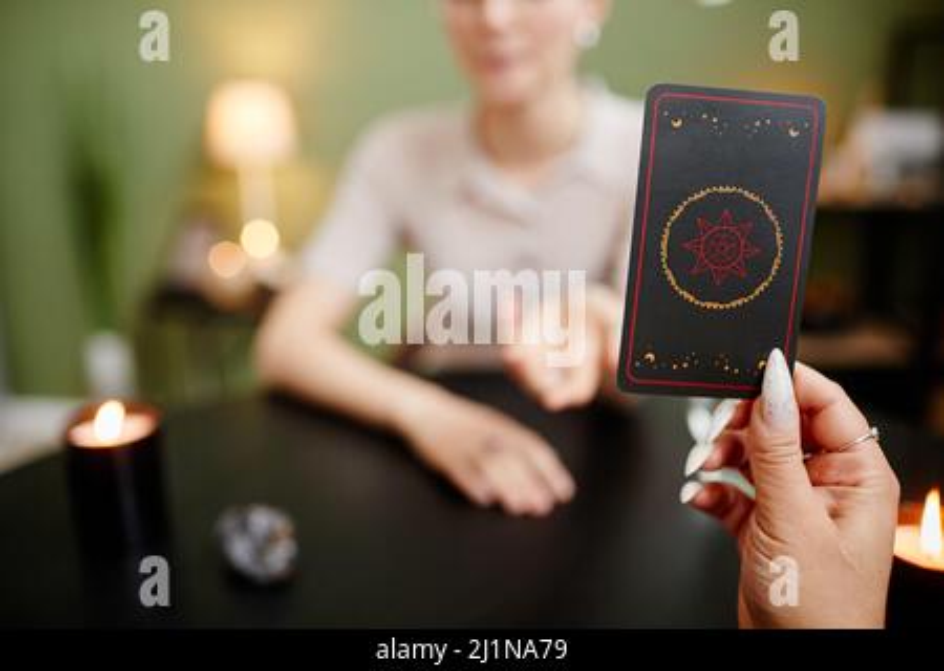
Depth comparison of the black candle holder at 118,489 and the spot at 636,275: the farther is the black candle holder at 118,489.
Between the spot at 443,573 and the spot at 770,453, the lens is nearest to the spot at 770,453.
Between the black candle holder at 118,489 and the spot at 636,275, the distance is 38.4 centimeters.
